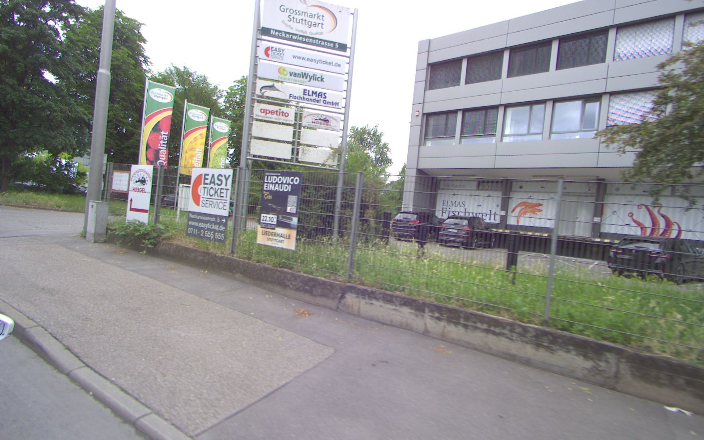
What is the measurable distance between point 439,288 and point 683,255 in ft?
8.49

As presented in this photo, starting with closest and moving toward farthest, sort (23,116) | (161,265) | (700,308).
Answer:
1. (700,308)
2. (161,265)
3. (23,116)

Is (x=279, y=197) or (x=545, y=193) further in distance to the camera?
(x=545, y=193)

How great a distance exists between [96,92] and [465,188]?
21053 millimetres

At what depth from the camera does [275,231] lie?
5929 millimetres

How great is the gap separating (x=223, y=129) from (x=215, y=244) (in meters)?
25.6

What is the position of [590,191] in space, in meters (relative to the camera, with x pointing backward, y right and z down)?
(-20.15, 13.19, -2.08)

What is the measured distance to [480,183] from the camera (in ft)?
79.3

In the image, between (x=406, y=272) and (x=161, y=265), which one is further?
(x=161, y=265)

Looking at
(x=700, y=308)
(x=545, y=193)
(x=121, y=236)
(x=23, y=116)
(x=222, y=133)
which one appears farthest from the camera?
(x=222, y=133)

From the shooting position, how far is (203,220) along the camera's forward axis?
6.84m

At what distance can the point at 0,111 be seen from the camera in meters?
19.3

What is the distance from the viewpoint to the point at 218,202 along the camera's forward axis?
6653 millimetres

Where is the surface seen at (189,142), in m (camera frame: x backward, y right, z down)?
(-25.82, -11.73, -6.01)

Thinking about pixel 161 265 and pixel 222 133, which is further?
pixel 222 133

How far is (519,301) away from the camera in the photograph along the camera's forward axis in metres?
4.56

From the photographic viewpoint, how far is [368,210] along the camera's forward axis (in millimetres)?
8923

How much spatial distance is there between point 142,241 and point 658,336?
8.34 meters

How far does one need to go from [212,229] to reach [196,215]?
562mm

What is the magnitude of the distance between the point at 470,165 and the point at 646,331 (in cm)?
1855

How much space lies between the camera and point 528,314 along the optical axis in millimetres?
3887

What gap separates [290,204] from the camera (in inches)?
226

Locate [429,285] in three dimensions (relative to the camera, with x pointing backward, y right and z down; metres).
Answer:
(-4.94, 1.04, 0.73)
